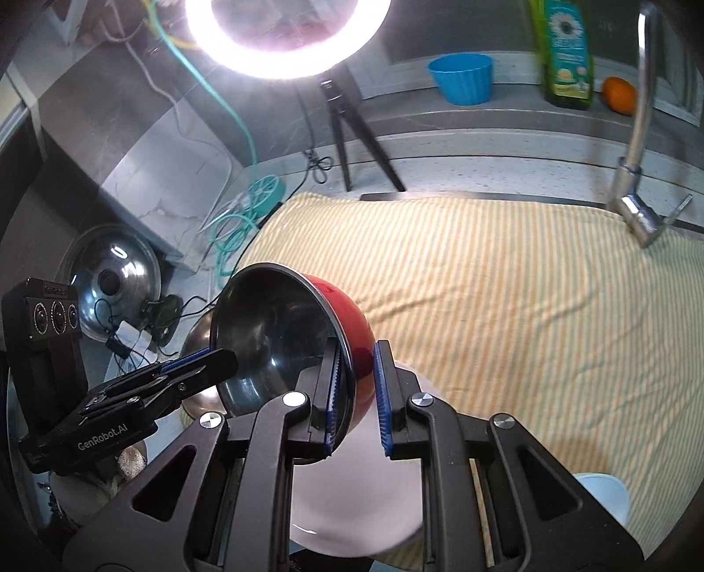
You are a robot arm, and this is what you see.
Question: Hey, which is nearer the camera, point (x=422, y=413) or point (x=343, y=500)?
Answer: Point (x=422, y=413)

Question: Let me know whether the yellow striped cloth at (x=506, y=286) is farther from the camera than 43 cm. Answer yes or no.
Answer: No

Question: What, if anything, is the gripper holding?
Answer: The gripper is holding a red bowl with a dark, shiny interior by its rim.

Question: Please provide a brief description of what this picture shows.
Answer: A gripper holds a red bowl with a dark interior above a white plate on a striped cloth, with a lit ring light, a faucet, a bottle and other items in the background.

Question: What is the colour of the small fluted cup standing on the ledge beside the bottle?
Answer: Bright blue

